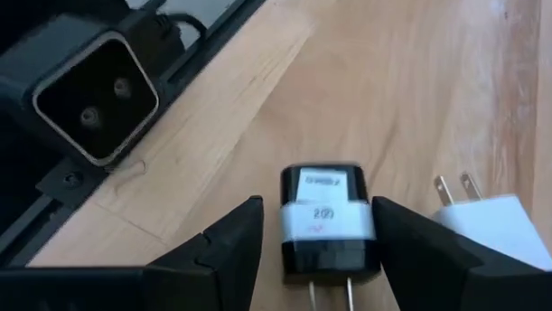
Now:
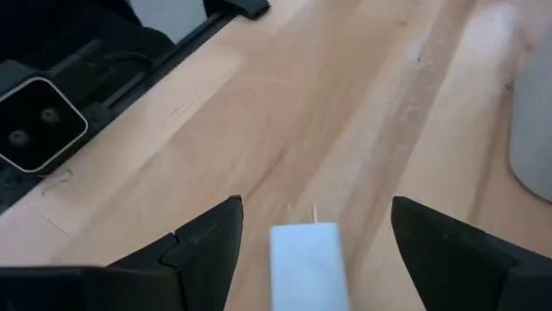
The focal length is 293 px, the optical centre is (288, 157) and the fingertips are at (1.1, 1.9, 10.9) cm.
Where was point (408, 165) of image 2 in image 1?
[537, 128]
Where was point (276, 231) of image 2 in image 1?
[458, 211]
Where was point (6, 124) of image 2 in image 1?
[76, 99]
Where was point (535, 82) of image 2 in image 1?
out of view
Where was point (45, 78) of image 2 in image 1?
[121, 35]
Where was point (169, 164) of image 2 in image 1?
[265, 143]
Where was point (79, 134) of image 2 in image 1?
[148, 114]
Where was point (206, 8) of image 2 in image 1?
out of view
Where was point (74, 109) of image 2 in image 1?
[147, 81]
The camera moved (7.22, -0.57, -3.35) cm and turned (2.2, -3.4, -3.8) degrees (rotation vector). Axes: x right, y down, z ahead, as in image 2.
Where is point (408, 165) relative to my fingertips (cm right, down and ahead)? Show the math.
In image 1: (537, 128)
Lens distortion: small
Corrected for the turn = (537, 128) rotated by (-2.2, 3.4, 3.8) degrees = (569, 156)
Shift in x = 569 - 408 = 161 px
Pixels from centre = 569 - 288 = 281 px
Depth = (focal length * move right - pixels from centre * move ahead) / shift = (293 * 7.22 - 281 * (-3.35)) / 161 = (2115.46 - (-941.35)) / 161 = 3056.81 / 161 = 19.0 cm
Right of the camera = (x - centre x) * depth / focal length = (408 - 288) * 19.0 / 293 = 7.8 cm
Down from the camera = (y - centre y) * depth / focal length = (165 - 157) * 19.0 / 293 = 0.5 cm
From the fingertips = (right, down, depth) - fingertips = (7.8, 0.5, 19.0) - (1.1, 1.9, 10.9) = (6.7, -1.4, 8.1) cm
Between the fingers? no
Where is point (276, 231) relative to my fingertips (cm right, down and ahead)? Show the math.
In image 1: (458, 211)
Lens distortion: small
Corrected for the turn = (458, 211) rotated by (-2.2, 3.4, 3.8) degrees = (479, 237)
Shift in x = 479 - 276 = 203 px
Pixels from centre = 479 - 288 = 191 px
Depth = (focal length * move right - pixels from centre * move ahead) / shift = (293 * 7.22 - 191 * (-3.35)) / 203 = (2115.46 - (-639.85)) / 203 = 2755.31 / 203 = 13.6 cm
Right of the camera = (x - centre x) * depth / focal length = (276 - 288) * 13.6 / 293 = -0.6 cm
Down from the camera = (y - centre y) * depth / focal length = (231 - 157) * 13.6 / 293 = 3.4 cm
From the fingertips = (right, down, depth) - fingertips = (-0.6, 3.4, 13.6) - (1.1, 1.9, 10.9) = (-1.7, 1.5, 2.7) cm
Between the fingers? no
